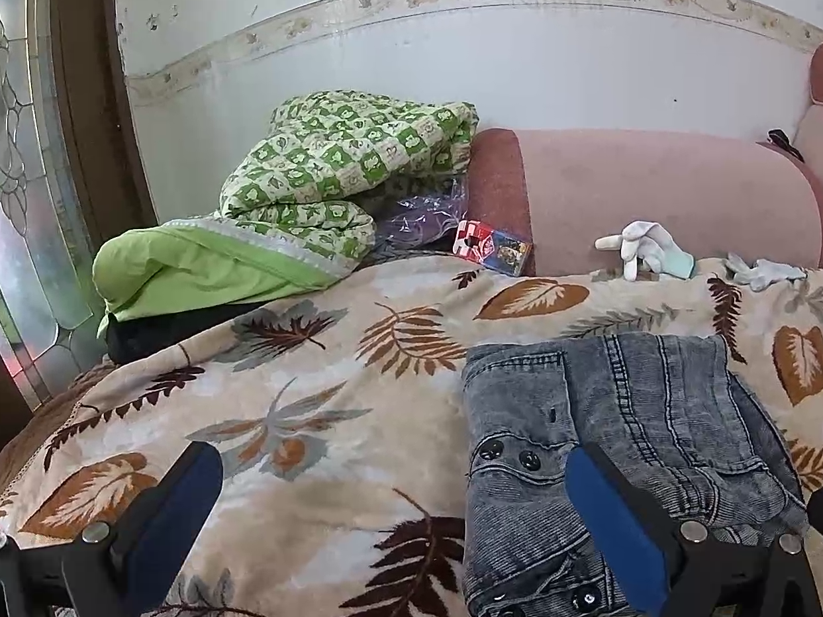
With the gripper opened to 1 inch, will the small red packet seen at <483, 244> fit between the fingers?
No.
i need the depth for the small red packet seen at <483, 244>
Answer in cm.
From the viewpoint of this photo, the small red packet seen at <483, 244> is 61.0 centimetres away.
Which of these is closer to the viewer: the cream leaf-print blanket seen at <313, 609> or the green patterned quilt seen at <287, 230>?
For the cream leaf-print blanket seen at <313, 609> versus the green patterned quilt seen at <287, 230>, closer to the camera is the cream leaf-print blanket.
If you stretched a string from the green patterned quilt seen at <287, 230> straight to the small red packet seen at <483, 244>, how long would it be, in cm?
Measured point to point, the green patterned quilt seen at <287, 230> and the small red packet seen at <483, 244> are 29.4 centimetres apart.
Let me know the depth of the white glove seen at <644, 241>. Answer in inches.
The white glove seen at <644, 241> lies at roughly 20.5 inches from the camera.
